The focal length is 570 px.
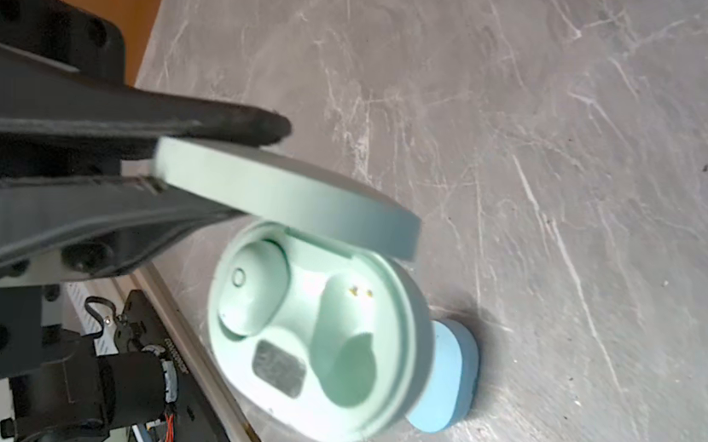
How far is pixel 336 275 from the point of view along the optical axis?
122mm

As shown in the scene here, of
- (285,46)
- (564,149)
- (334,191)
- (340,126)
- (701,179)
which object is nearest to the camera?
(334,191)

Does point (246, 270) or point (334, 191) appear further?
point (246, 270)

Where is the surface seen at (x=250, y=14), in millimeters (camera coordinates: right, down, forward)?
(-92, -169, 493)

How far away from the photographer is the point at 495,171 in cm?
33.2

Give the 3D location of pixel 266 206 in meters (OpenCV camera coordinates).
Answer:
(-0.015, -0.002, 0.094)

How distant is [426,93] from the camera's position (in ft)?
1.203

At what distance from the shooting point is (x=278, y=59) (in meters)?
0.464

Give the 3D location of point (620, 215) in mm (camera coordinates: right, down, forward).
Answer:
(128, -3, 287)

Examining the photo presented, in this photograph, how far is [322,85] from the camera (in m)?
0.428

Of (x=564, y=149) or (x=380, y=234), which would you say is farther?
(x=564, y=149)

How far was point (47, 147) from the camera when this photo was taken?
12.7 centimetres

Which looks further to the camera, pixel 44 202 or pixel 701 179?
pixel 701 179

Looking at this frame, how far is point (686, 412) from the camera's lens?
265 millimetres

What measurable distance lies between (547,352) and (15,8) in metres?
0.274

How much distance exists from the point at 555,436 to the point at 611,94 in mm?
165

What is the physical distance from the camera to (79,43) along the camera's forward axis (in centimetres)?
16.0

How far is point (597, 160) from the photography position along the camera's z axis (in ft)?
0.969

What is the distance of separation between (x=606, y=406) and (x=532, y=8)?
19.9 centimetres

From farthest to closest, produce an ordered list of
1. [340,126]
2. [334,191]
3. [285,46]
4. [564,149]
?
[285,46], [340,126], [564,149], [334,191]

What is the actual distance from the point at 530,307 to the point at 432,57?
15.6cm

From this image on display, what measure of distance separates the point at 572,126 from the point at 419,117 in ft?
0.322

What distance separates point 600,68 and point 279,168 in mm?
253
